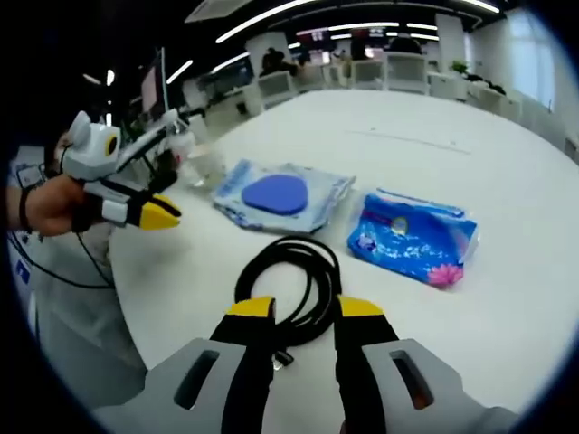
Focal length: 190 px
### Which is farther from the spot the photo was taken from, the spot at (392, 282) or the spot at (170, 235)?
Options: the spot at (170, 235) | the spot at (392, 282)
the spot at (170, 235)

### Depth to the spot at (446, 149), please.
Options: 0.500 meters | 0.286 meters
0.286 meters

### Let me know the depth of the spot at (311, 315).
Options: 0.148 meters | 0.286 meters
0.148 meters

